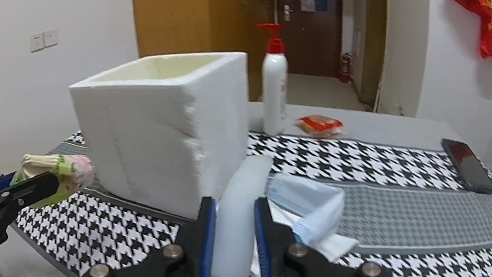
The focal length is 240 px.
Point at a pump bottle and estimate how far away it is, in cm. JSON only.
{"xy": [274, 93], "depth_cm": 40.8}
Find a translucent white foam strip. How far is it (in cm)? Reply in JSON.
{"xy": [238, 221], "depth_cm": 11.6}
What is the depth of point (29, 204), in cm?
12.6
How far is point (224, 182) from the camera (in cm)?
30.6
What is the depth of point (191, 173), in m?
0.236
